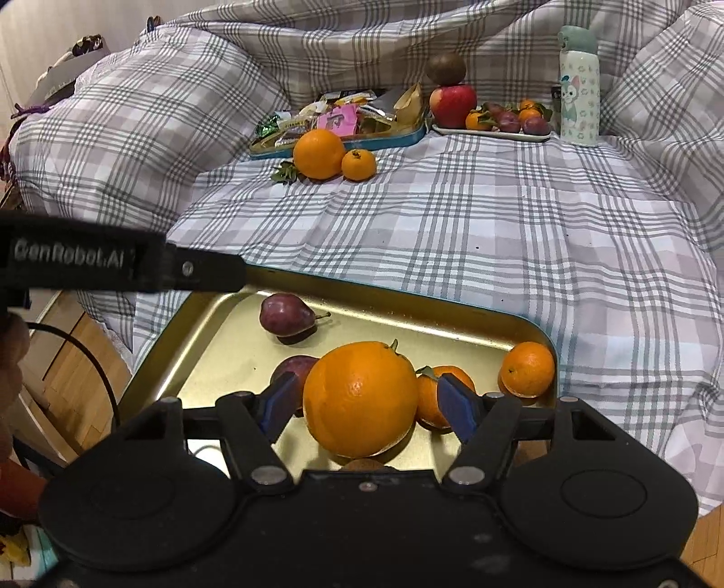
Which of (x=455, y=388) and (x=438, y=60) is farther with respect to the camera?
(x=438, y=60)

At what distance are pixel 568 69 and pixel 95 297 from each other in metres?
0.817

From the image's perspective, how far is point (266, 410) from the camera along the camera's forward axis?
3.93 inches

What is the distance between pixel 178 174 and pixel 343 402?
0.506 m

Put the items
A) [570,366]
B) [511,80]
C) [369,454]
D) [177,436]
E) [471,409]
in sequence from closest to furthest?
[177,436] → [471,409] → [369,454] → [570,366] → [511,80]

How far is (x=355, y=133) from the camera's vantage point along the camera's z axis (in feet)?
1.550

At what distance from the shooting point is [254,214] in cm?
41.0

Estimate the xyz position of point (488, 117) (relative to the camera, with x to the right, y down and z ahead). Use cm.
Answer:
(17.4, -26.5, 42.5)

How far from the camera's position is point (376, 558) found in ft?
0.125

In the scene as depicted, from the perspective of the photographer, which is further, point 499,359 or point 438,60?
point 438,60

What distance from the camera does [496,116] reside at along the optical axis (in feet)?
1.395

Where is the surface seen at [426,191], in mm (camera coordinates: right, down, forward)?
(64, -122, 369)

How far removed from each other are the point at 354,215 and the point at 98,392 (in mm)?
1331

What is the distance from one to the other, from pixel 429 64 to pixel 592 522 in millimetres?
554

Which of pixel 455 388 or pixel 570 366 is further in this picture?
pixel 570 366

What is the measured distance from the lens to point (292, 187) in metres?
0.433

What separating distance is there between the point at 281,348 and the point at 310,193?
0.738 ft

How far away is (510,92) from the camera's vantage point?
0.486m

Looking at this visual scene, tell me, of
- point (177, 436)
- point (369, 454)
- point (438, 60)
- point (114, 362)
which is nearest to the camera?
point (177, 436)

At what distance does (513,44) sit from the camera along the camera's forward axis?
398 mm

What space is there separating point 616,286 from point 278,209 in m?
0.381

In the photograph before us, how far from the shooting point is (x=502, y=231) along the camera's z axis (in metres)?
0.299

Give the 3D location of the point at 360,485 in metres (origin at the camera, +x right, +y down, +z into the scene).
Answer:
(-0.002, 0.034, 0.055)
